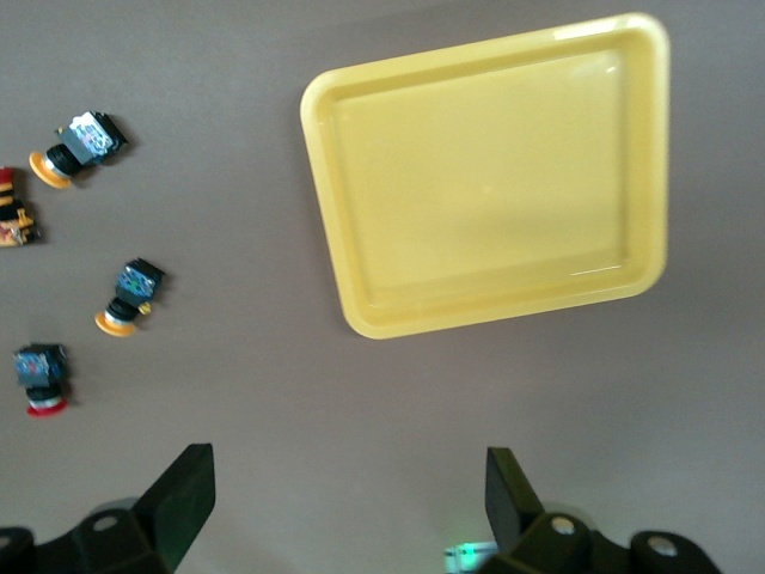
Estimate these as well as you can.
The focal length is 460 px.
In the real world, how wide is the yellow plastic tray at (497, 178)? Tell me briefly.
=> 0.334 m
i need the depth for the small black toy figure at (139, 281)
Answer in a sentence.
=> Its depth is about 0.472 m.
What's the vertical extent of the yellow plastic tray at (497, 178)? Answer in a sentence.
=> It's 0.028 m tall.
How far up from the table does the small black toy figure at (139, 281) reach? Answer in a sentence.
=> It stands 0.029 m high.
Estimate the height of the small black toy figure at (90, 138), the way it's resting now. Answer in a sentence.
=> It stands 0.029 m high.
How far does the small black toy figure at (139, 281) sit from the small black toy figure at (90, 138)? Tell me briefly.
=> roughly 0.142 m
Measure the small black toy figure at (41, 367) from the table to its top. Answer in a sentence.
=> I'd say 0.029 m.
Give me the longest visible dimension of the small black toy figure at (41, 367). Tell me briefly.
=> Roughly 0.085 m at its longest.
